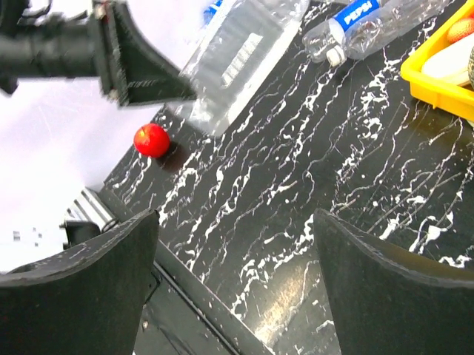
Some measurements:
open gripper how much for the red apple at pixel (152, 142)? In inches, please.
3.1 in
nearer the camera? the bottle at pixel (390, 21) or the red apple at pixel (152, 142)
The bottle
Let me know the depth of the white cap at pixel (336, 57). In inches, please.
20.9 in
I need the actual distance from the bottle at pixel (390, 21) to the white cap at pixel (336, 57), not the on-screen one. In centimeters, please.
10.5 cm
